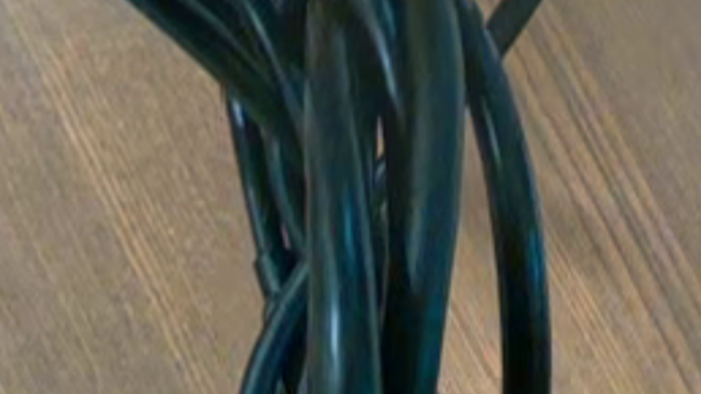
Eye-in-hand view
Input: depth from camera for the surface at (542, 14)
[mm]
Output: That's 391 mm.
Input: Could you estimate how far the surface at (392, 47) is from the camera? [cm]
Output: Roughly 8.5 cm from the viewpoint.
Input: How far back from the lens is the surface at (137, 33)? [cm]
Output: I'd estimate 35.9 cm.
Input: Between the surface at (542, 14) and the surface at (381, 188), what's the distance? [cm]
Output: Roughly 32.9 cm.
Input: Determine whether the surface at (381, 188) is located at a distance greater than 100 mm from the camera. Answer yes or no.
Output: No
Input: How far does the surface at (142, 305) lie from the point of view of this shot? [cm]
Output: It's 34.1 cm away.
